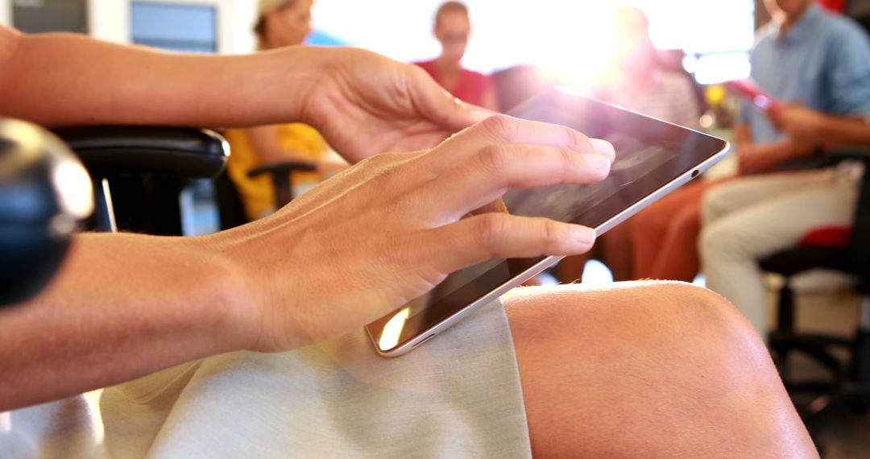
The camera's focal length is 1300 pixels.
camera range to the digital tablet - 723 millimeters.
